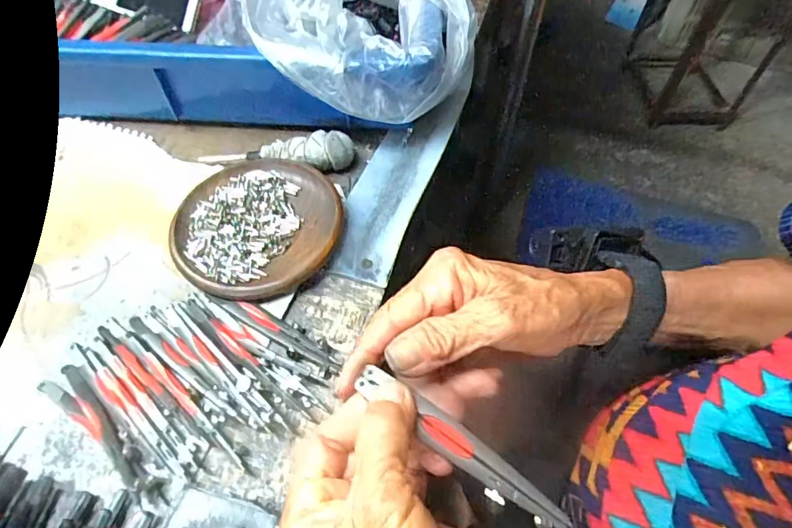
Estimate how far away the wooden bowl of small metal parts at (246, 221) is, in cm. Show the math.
Edge pixels: (169, 231), (343, 231)
Physical size across the view ~ 12.2 cm
Apparent size = 343 - 169 = 174 px
Focal length ~ 470 px
Distance = focal length * physical size / apparent size = 470 * 12.2 / 174 = 33.0 cm
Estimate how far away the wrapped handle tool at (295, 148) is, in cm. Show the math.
Edge pixels: (198, 159), (355, 159)
Physical size across the view ~ 12.4 cm
Apparent size = 355 - 198 = 157 px
Distance = focal length * physical size / apparent size = 470 * 12.4 / 157 = 37.1 cm
